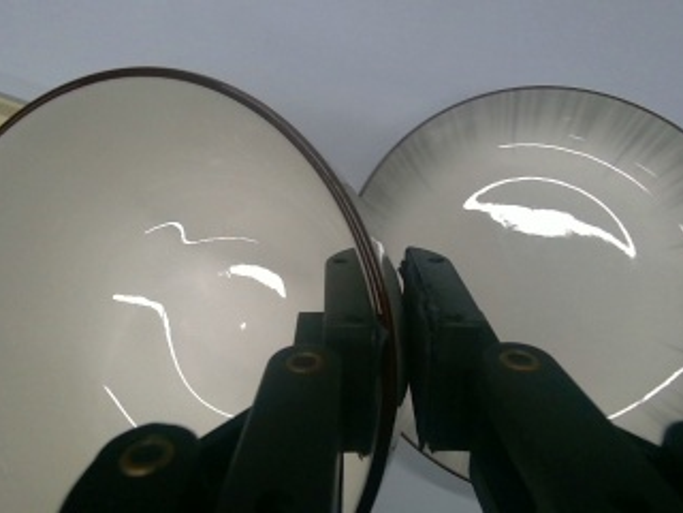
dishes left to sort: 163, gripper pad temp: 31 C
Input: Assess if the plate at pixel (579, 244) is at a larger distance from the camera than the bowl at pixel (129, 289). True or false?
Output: true
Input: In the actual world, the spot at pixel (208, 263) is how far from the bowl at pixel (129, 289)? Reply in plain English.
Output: 2.7 cm or so.
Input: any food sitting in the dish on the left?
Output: No, it's empty
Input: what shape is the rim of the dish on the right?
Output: It's round.
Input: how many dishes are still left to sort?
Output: 163 dishes
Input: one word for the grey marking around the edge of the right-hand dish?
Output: Streaks
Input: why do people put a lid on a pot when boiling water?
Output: It traps heat so the water boils faster.
